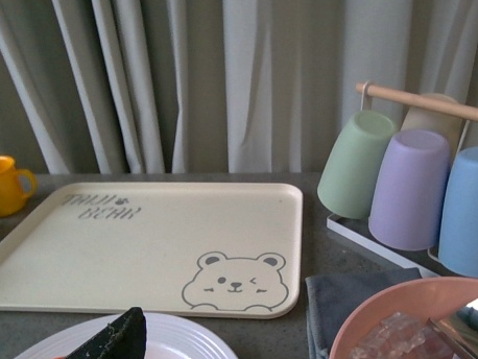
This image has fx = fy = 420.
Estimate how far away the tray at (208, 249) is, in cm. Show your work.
Physical size ≈ 38.3 cm
Edges: (2, 243), (300, 251)
Size in the image = sqrt((300 - 2)^2 + (251 - 243)^2) = 298 px
Distance from the camera = focal length * physical size / size in the image = 420 * 38.3 / 298 = 54.0 cm
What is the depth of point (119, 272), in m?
0.48
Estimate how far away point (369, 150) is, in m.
0.42
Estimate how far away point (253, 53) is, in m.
0.56
